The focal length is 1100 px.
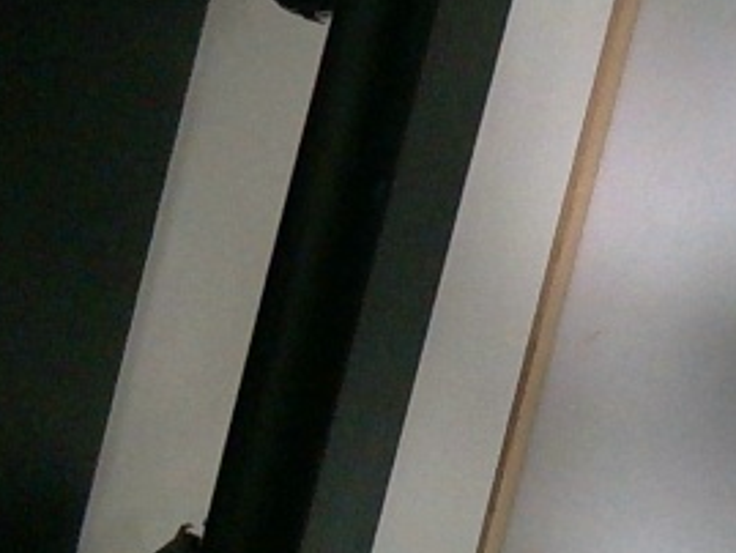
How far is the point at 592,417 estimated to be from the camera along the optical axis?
8.87 inches

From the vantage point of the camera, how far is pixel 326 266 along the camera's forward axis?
73mm

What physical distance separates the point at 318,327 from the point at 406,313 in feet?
0.044

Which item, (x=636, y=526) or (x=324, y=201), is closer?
(x=324, y=201)

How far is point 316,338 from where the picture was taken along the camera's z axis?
73 millimetres

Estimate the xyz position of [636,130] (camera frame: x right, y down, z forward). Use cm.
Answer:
(5.6, -3.1, 22.4)

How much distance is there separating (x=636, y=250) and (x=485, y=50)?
0.142m

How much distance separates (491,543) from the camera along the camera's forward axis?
23.2 cm

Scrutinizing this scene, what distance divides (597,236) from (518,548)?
0.226 ft

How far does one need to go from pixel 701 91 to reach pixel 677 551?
0.310 ft

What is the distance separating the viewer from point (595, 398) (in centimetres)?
22.5

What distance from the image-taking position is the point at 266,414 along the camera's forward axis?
0.074 m

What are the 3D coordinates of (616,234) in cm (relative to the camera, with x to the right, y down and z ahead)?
(5.2, -0.9, 22.5)

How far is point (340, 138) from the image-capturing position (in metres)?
0.073

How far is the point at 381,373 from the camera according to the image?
0.083 meters

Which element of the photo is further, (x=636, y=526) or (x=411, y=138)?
(x=636, y=526)

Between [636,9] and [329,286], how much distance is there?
0.563ft

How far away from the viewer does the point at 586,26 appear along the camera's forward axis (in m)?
0.220

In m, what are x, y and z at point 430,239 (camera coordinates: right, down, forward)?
(0.005, -0.003, 0.087)

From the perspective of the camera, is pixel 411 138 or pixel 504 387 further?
pixel 504 387
